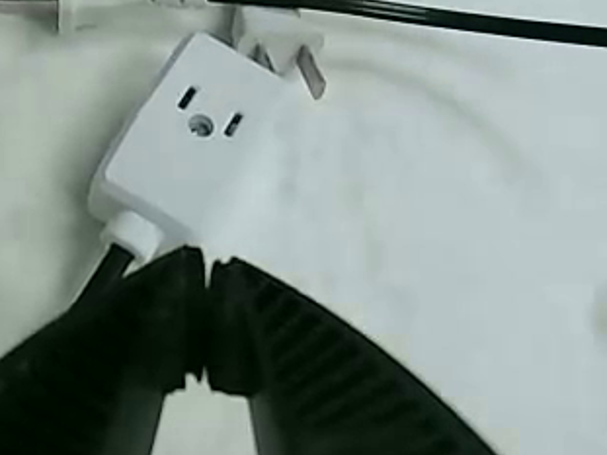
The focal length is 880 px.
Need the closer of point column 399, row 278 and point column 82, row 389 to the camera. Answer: Point column 82, row 389.
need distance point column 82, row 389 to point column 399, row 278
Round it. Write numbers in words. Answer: Twelve centimetres.
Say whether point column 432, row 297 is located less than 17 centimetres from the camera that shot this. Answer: Nope.
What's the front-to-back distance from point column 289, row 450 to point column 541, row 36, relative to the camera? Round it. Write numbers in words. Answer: Fifteen centimetres.
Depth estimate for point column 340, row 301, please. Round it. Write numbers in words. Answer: Twenty-one centimetres.
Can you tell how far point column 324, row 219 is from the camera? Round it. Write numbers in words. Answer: Twenty-one centimetres.
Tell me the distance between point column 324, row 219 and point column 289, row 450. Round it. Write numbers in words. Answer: Twelve centimetres.
